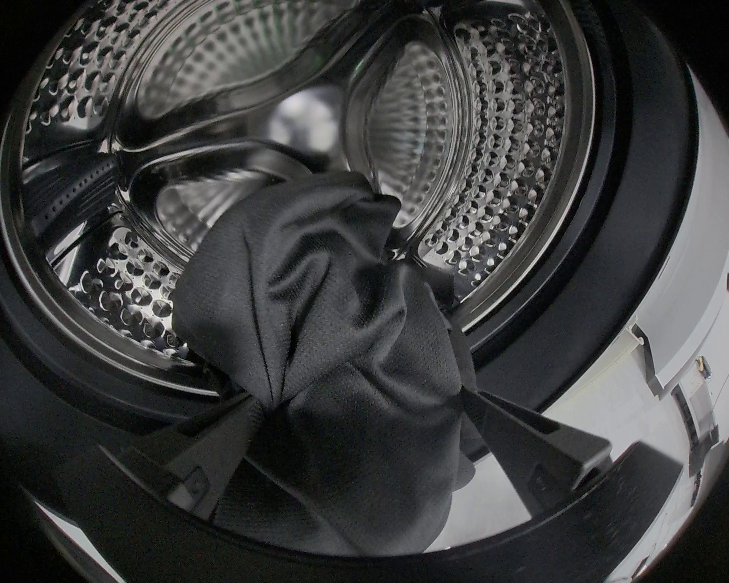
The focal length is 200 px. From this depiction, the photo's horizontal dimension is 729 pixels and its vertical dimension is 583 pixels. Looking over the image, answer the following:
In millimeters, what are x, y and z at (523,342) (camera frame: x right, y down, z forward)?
(107, 35, 108)

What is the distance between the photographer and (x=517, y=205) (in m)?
0.198

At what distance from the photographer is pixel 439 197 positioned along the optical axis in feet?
1.018

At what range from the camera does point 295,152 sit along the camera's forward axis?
0.577 feet

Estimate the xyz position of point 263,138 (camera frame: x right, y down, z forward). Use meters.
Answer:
(-0.104, -0.159, 0.159)

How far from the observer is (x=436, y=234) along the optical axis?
12.18 inches

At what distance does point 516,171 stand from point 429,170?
15.7cm

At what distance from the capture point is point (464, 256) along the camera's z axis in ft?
0.856

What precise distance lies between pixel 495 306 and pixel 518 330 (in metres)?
0.024

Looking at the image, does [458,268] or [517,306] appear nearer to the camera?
[517,306]

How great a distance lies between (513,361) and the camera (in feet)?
0.349

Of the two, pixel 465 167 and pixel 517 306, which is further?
pixel 465 167

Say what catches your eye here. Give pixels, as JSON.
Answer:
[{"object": "perforated steel drum", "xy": [486, 114]}]

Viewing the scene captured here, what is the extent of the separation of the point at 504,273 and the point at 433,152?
0.928ft

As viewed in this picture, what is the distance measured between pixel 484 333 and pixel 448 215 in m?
0.237

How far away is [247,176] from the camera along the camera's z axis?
188 mm

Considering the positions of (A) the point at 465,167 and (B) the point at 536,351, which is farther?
(A) the point at 465,167

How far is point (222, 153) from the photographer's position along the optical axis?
155 mm
